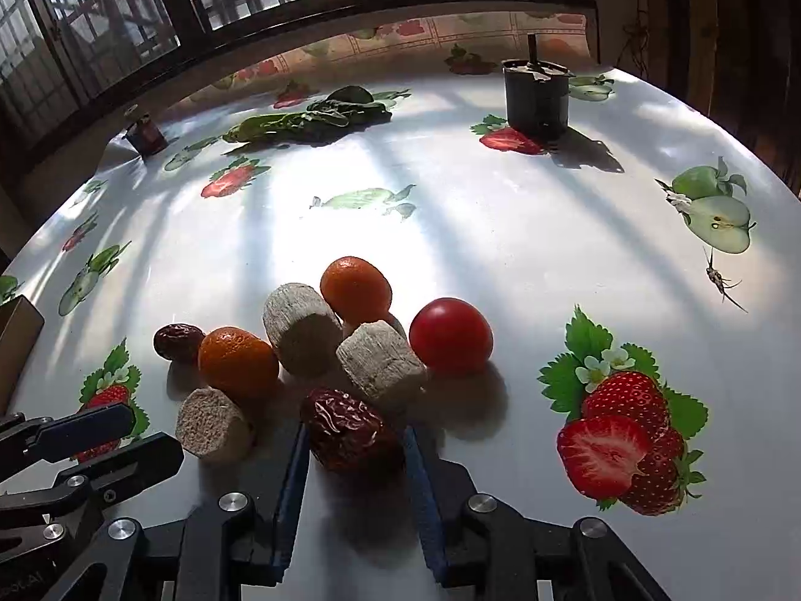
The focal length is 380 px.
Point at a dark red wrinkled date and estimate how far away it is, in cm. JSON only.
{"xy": [352, 439], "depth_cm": 11.5}
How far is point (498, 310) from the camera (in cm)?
16.4
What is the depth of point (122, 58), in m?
1.063
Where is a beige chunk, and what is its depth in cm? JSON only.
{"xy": [213, 430], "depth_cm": 13.7}
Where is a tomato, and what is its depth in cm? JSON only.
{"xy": [451, 336], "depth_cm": 13.5}
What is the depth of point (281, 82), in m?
0.513
